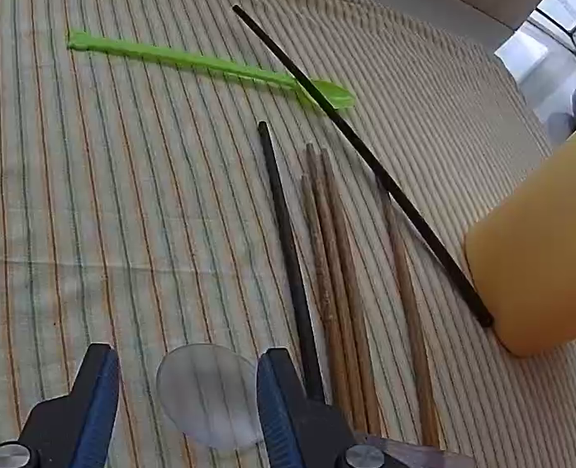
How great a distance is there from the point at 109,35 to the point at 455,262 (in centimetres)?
23.8

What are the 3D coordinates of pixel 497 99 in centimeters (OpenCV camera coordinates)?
(22.4, -13.7, 48.9)

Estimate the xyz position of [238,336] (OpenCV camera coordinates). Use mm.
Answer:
(-19, 40, 197)

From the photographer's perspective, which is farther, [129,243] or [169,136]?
[169,136]

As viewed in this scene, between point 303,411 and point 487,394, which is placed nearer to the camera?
point 303,411

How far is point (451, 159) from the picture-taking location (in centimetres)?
36.2

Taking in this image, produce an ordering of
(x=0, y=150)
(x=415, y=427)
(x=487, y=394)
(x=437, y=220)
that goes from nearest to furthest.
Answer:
1. (x=0, y=150)
2. (x=415, y=427)
3. (x=487, y=394)
4. (x=437, y=220)

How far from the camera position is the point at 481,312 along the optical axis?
0.28 meters

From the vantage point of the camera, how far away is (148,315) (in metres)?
0.18

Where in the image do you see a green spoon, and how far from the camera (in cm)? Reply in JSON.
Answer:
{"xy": [207, 67], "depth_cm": 26.6}

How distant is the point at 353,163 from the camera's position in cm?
29.4

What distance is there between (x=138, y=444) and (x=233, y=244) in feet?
0.31

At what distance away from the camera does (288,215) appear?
0.782ft

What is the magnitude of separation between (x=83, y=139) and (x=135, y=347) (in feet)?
0.31

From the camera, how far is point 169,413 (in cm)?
16.6

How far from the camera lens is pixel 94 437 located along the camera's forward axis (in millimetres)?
86

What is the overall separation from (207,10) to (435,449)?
0.923 feet

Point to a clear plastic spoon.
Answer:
[211,397]

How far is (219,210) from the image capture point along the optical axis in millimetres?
223
